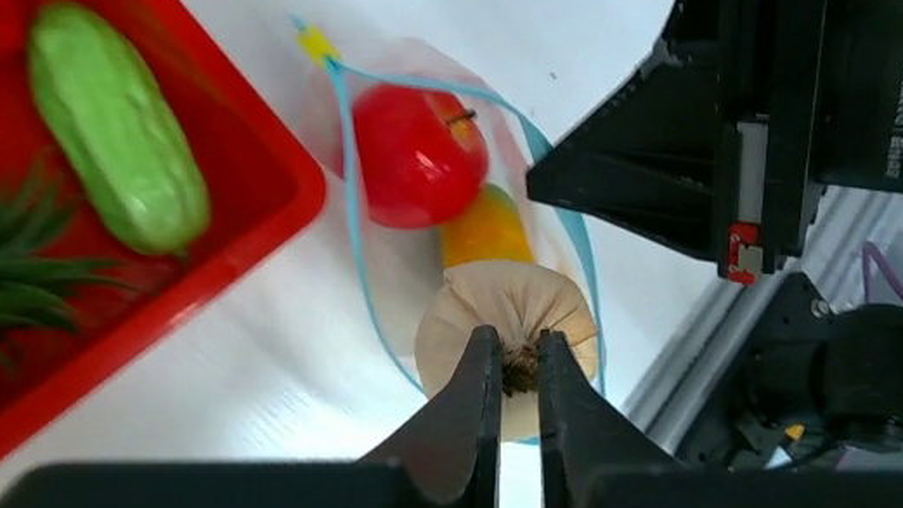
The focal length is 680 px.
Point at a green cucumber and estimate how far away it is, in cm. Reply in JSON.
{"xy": [104, 108], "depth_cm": 29.1}
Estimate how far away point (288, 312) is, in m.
0.36
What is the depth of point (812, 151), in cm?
17.0
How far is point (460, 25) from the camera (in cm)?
44.8
